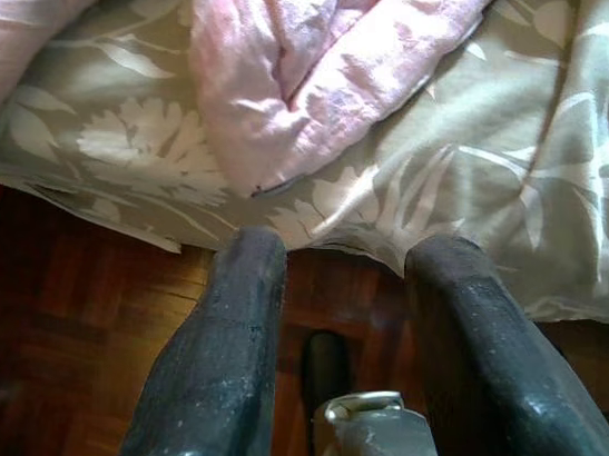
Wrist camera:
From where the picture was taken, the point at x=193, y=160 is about 29.4 cm away.
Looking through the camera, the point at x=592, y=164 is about 26.3 cm away.
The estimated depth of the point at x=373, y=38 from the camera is 25.3 cm.
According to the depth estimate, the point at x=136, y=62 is 27.8 cm from the camera.
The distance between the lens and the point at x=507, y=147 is 27.0 cm.
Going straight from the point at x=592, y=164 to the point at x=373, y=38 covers 15.0 cm.
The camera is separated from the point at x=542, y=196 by 27.3 cm.
